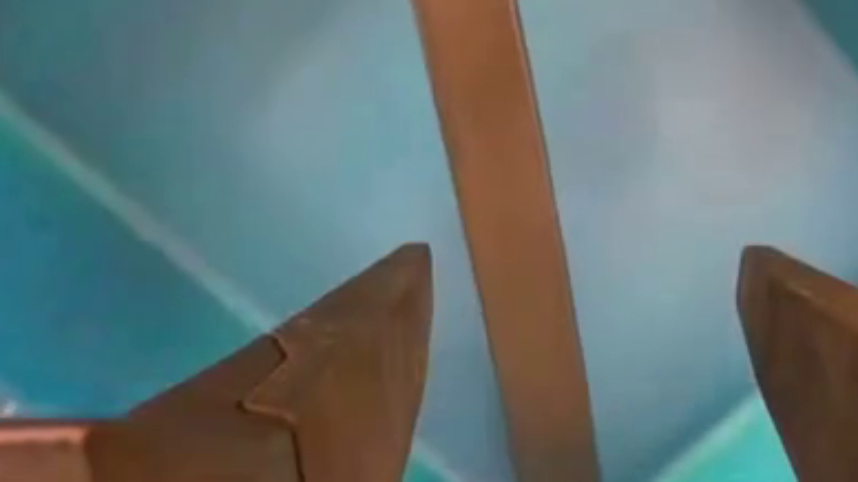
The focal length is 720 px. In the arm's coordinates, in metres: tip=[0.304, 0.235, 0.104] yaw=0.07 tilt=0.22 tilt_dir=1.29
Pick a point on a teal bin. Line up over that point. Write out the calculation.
Teal bin: at (127, 151)
Where the gripper would land: (537, 172)
Gap right in the image: about -0.108 m
Gap up in the image: about 0.008 m
Image right, in the arm's axes = (cos(yaw), sin(yaw)) = (cos(0.07), sin(0.07)) = (0.998, 0.070)
Image up, in the arm's axes = (-sin(yaw), cos(yaw)) = (-0.070, 0.998)
Move = gap right * image right + gap up * image up = -0.108 * (0.998, 0.070) + 0.008 * (-0.070, 0.998) = (-0.108, 0.000) m
Goal = tip + move = (0.304, 0.235) + (-0.108, 0.000) = (0.196, 0.235) m
Length of the move = sqrt((-0.108)^2 + 0.000^2) = 0.108 m
Lined up before the move (within 0.02 m)? 0.108 >= 0.02, so no
